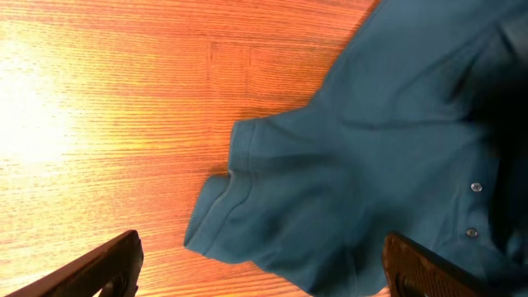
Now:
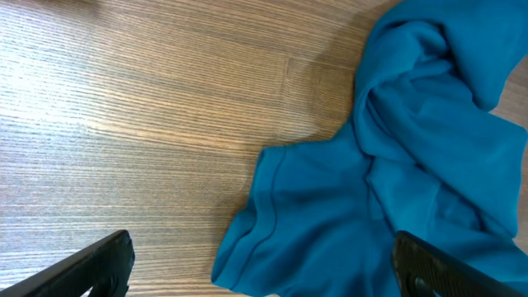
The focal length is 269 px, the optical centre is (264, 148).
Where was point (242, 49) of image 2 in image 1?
[154, 41]
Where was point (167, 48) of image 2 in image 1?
[68, 51]
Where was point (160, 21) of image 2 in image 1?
[53, 23]
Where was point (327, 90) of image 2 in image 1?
[261, 70]
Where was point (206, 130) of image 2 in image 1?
[130, 133]
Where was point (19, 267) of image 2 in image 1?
out of view
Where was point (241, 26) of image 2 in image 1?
[149, 16]
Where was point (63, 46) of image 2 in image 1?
out of view
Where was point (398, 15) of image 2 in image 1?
out of view
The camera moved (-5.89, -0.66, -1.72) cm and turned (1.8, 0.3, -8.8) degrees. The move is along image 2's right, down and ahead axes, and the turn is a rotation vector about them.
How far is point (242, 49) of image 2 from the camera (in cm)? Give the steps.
Same point in image 1: (154, 41)
Lens distortion: small
Corrected for the turn = (154, 41) rotated by (-1.8, -0.3, 8.8) degrees = (171, 35)
Shift in x = 171 - 242 = -71 px
Pixels from centre = 171 - 264 = -93 px
Depth = (focal length × move right - pixels from centre × move ahead) / shift = (269 × (-5.89) - (-93) × (-1.72)) / (-71) = (-1584.41 - 159.96) / (-71) = -1744.37 / (-71) = 24.6 cm
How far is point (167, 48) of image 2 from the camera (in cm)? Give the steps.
Same point in image 1: (68, 51)
Lens distortion: small
Corrected for the turn = (68, 51) rotated by (-1.8, -0.3, 8.8) degrees = (85, 32)
Shift in x = 85 - 167 = -82 px
Pixels from centre = 85 - 264 = -179 px
Depth = (focal length × move right - pixels from centre × move ahead) / shift = (269 × (-5.89) - (-179) × (-1.72)) / (-82) = (-1584.41 - 307.88) / (-82) = -1892.29 / (-82) = 23.1 cm
